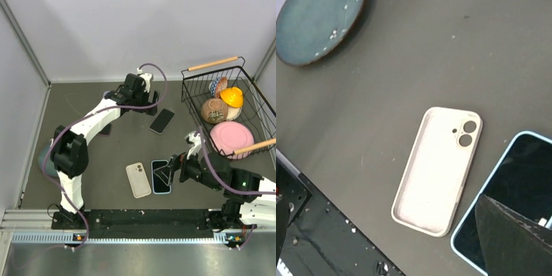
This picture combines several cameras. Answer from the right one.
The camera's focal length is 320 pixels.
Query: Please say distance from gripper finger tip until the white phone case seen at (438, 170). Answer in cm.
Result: 24.0cm.
